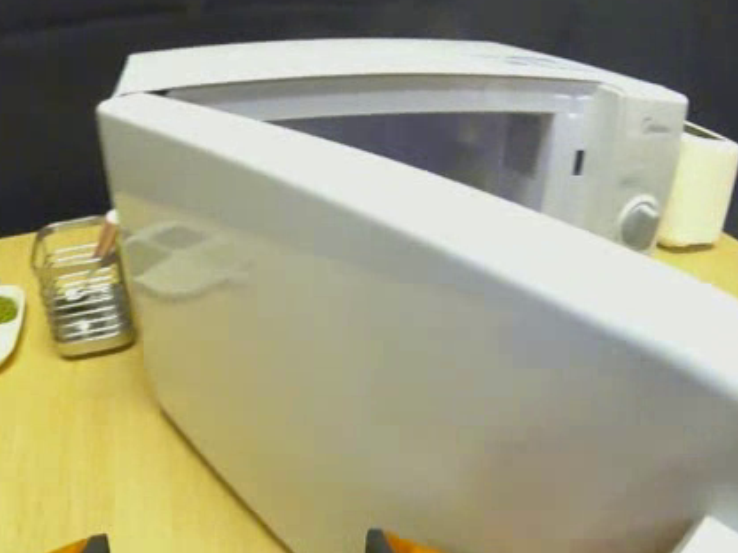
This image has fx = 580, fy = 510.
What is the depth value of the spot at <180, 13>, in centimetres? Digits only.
64.4
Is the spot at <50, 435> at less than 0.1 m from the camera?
no
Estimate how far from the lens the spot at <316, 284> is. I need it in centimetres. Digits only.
17.0
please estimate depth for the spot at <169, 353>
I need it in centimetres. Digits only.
30.5
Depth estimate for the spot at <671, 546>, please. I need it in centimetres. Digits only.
9.9
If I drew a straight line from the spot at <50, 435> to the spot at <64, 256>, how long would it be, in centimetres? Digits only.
18.1
